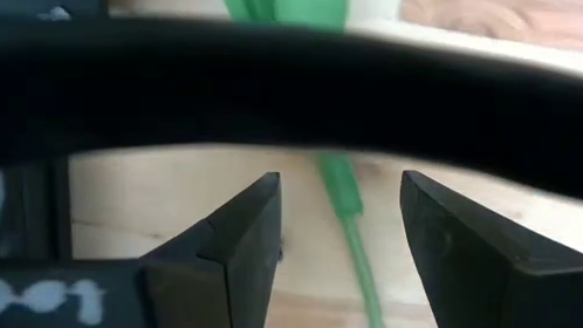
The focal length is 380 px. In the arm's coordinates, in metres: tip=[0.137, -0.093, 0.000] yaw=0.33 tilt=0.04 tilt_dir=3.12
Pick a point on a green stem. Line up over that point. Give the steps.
Green stem: pixel (343, 206)
Spot straight below the gripper: (343, 163)
Offset right in the image: about 0.000 m
Offset up in the image: about -0.017 m
Image right, in the arm's axes = (cos(yaw), sin(yaw)) = (cos(0.33), sin(0.33)) = (0.946, 0.324)
Image up, in the arm's axes = (-sin(yaw), cos(yaw)) = (-0.324, 0.946)
Move = offset right * image right + offset up * image up = 0.000 * (0.946, 0.324) + (-0.017) * (-0.324, 0.946) = (0.006, -0.016) m
Goal = tip + move = (0.137, -0.093) + (0.006, -0.016) = (0.143, -0.109) m
Length of the move = sqrt(0.006^2 + (-0.016)^2) = 0.017 m
Lined up already (within 0.02 m)? 0.017 < 0.02, so yes
